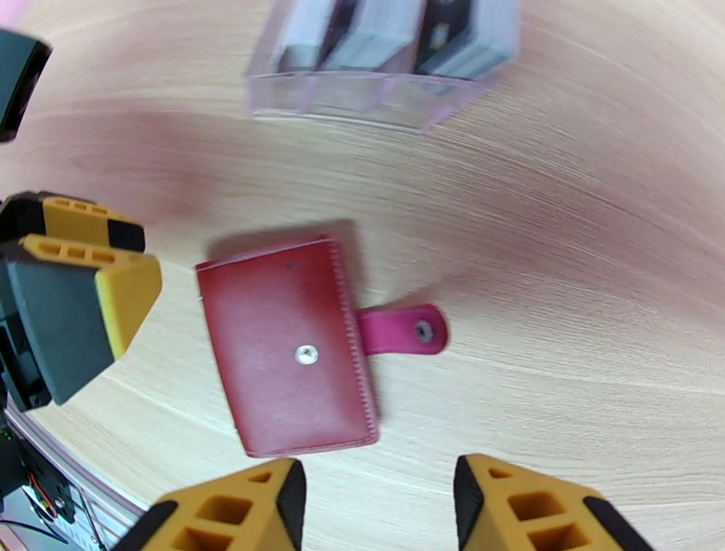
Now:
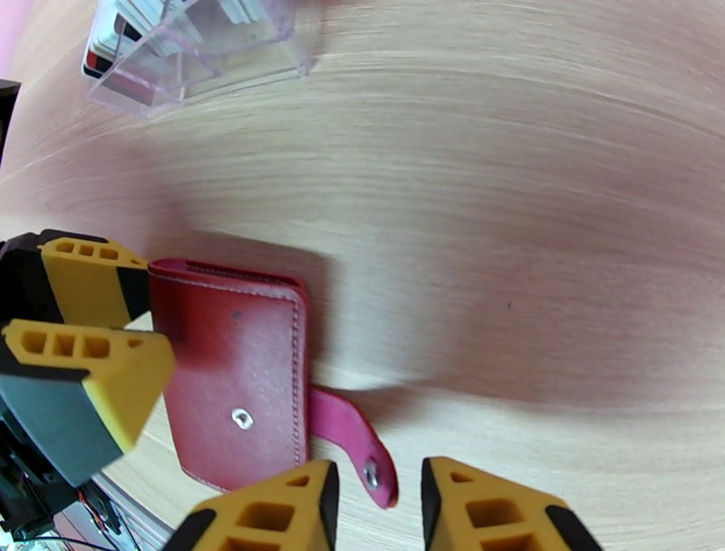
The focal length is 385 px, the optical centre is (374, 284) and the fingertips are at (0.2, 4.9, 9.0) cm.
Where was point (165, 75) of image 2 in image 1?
[320, 93]
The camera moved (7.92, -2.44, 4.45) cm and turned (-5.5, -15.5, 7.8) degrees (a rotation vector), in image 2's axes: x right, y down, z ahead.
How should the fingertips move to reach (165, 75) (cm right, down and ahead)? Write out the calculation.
Match in image 1: (320, 93)
Lens distortion: too large to triangulate
Estimated depth ≈ 10.2 cm
Right of the camera ≈ -7.4 cm
Down from the camera ≈ -7.3 cm
Offset = (right, down, depth) - fingertips = (-7.4, -7.3, 10.2) - (0.2, 4.9, 9.0) = (-7.6, -12.2, 1.2) cm
Between the fingers? no
